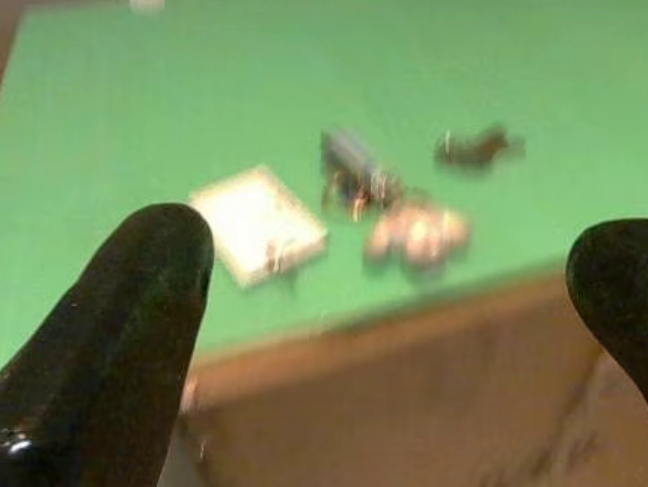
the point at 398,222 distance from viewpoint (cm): 30.9
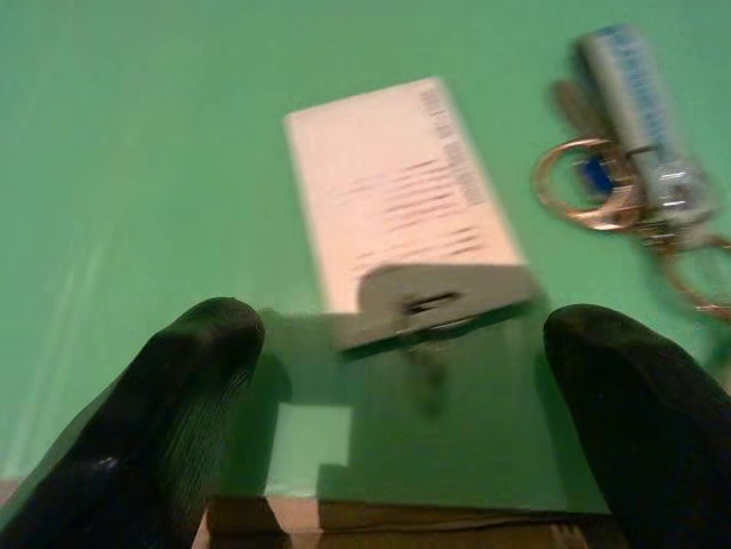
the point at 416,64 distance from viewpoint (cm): 13.8
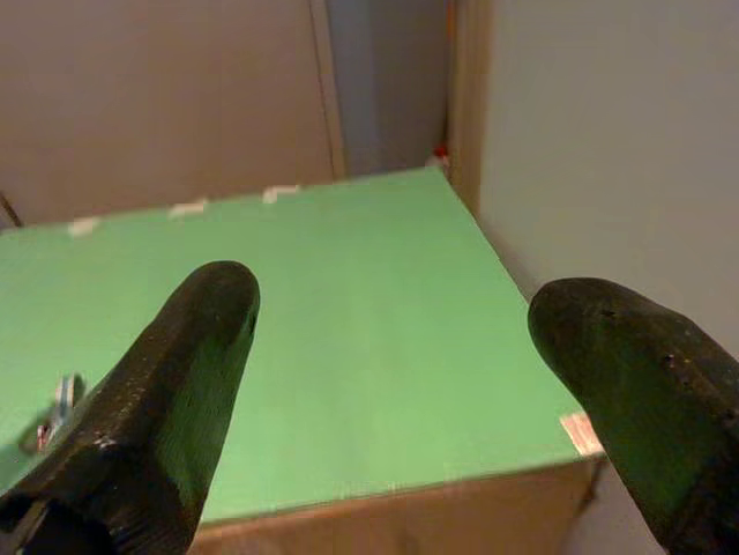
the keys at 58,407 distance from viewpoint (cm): 34.6
